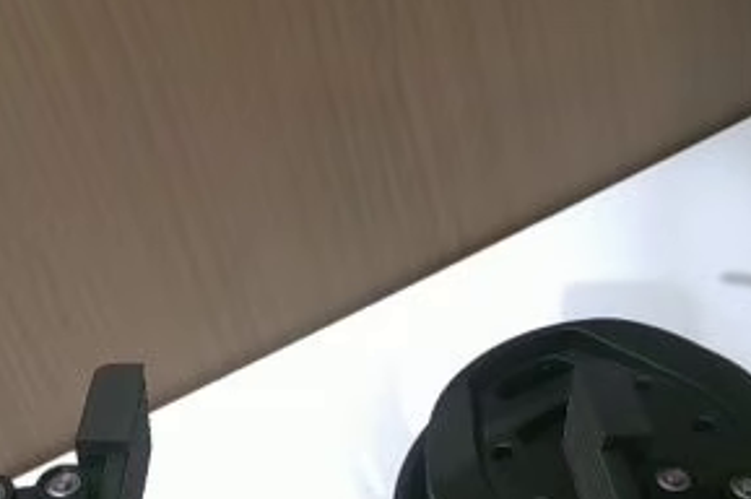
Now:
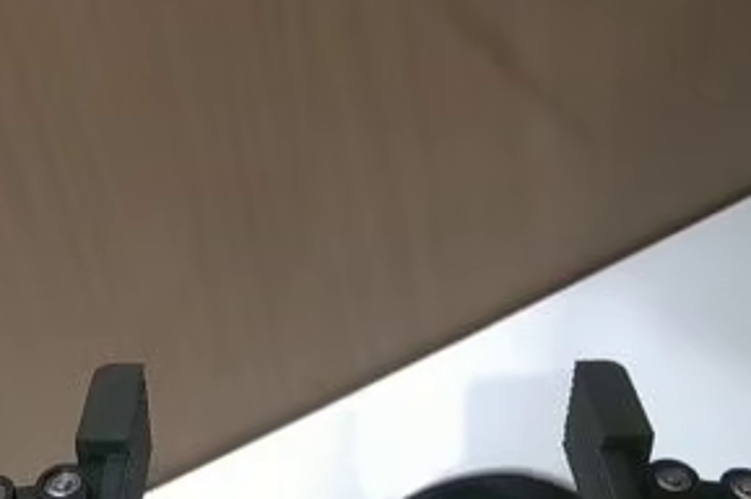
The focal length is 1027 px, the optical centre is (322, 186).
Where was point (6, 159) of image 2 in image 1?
[67, 29]
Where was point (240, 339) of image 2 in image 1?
[319, 217]
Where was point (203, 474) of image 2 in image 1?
[281, 358]
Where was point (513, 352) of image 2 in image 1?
[609, 228]
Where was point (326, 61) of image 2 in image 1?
out of view
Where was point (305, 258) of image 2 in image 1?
[385, 132]
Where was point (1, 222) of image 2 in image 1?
[65, 96]
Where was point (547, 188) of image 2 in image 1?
[644, 54]
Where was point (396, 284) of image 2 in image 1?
[482, 159]
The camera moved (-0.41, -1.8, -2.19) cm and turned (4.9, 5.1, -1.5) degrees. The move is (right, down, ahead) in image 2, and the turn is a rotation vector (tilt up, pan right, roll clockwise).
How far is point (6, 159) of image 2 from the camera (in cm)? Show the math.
Same point in image 1: (67, 29)
Lens distortion: small
With the camera's turn undone = (67, 29) rotated by (-4.9, -5.1, 1.5) degrees = (-26, 107)
Parallax in y = 107 - 159 = -52 px
Pixels from centre = 107 - 186 = -79 px
Depth = (focal length · move down - pixels from centre · move ahead) / parallax = (1027 · (-1.8) - (-79) · (-2.19)) / (-52) = (-1848.6 - 173.01) / (-52) = -2021.61 / (-52) = 38.9 cm
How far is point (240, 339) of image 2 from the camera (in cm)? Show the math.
Same point in image 1: (319, 217)
Lens distortion: small
With the camera's turn undone = (319, 217) rotated by (-4.9, -5.1, 1.5) degrees = (225, 304)
Parallax in y = 304 - 339 = -35 px
Pixels from centre = 304 - 186 = 118 px
Depth = (focal length · move down - pixels from centre · move ahead) / parallax = (1027 · (-1.8) - 118 · (-2.19)) / (-35) = (-1848.6 - (-258.42)) / (-35) = -1590.18 / (-35) = 45.4 cm
